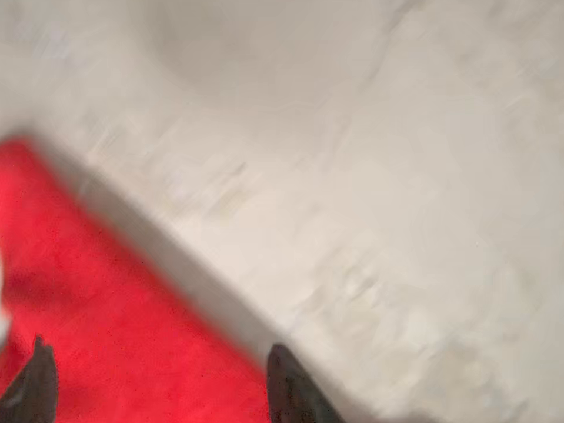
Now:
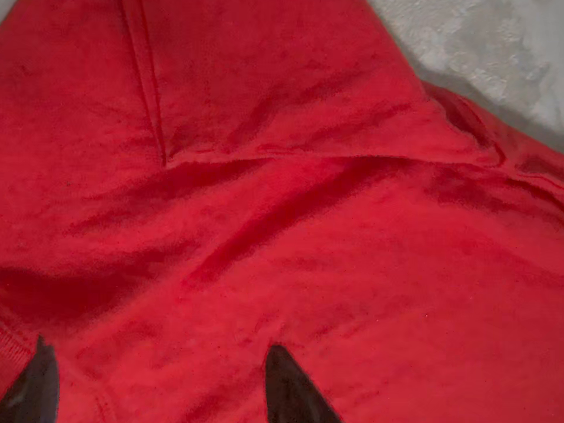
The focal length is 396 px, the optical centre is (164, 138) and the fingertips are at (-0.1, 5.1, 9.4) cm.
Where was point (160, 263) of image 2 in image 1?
out of view
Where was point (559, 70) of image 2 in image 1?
[540, 404]
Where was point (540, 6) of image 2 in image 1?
[511, 343]
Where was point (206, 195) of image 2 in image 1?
out of view
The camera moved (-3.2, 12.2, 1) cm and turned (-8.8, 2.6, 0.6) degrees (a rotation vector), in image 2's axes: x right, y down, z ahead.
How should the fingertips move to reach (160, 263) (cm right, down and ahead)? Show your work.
Same point in image 1: out of view, so can't triangulate
Estimated depth ~ 16.7 cm
Right of the camera ~ -0.1 cm
Down from the camera ~ 5.0 cm
Offset = (right, down, depth) - fingertips = (-0.1, 5.0, 16.7) - (-0.1, 5.1, 9.4) = (0.0, -0.1, 7.3) cm
Would closing now pinch that exact spot? no
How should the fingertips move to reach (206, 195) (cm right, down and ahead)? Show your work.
Same point in image 1: out of view, so can't triangulate
Estimated depth ~ 16.7 cm
Right of the camera = (x - centre x) * depth / focal length = (206 - 164) * 16.7 / 396 = 1.8 cm
Down from the camera = (y - centre y) * depth / focal length = (195 - 138) * 16.7 / 396 = 2.4 cm
Offset = (right, down, depth) - fingertips = (1.8, 2.4, 16.7) - (-0.1, 5.1, 9.4) = (1.9, -2.7, 7.3) cm
Would closing now pinch that exact spot? no
